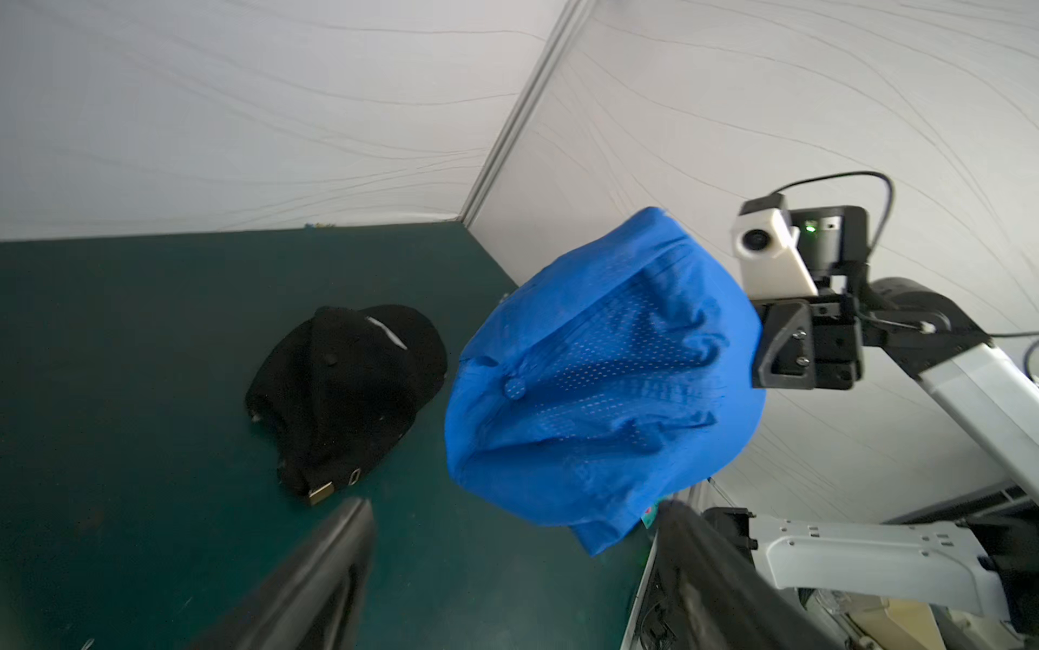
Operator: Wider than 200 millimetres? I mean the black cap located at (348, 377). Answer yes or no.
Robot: Yes
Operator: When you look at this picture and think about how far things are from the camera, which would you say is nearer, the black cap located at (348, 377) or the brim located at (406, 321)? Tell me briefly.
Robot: That's the black cap.
